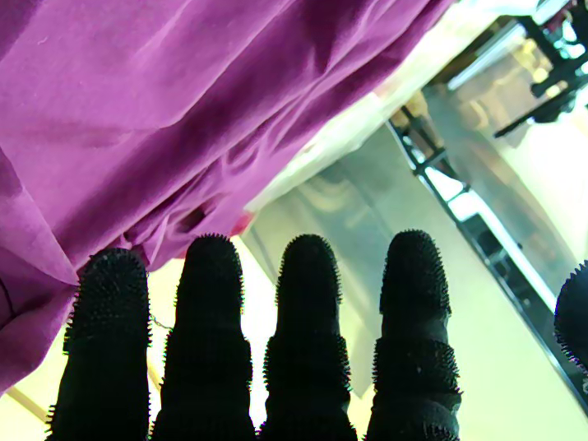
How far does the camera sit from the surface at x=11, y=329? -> About 0.157m.
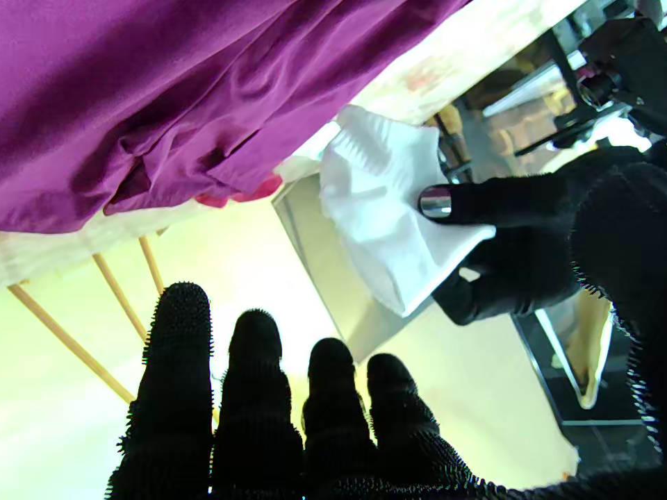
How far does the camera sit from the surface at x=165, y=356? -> About 0.092m.
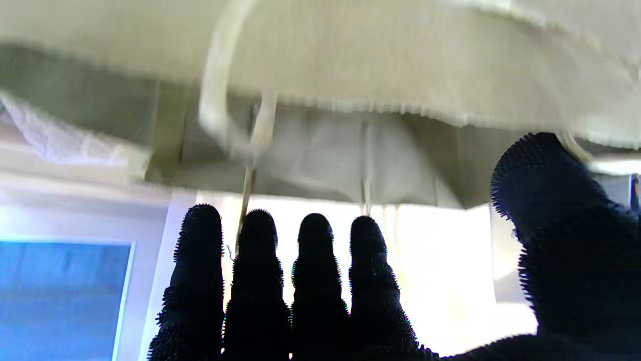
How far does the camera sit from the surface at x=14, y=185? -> About 0.289m.
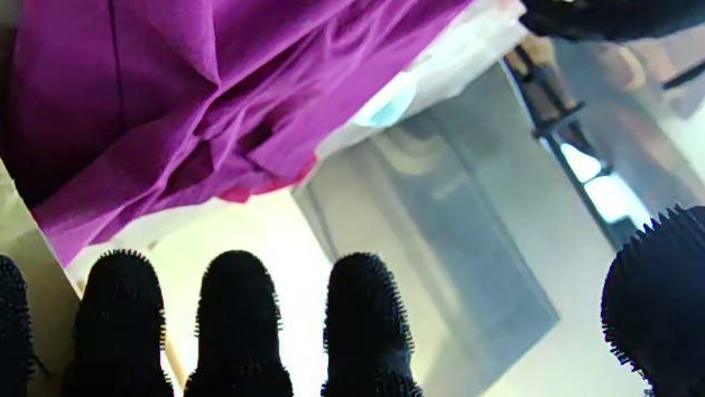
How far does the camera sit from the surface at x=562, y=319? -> About 1.035m.
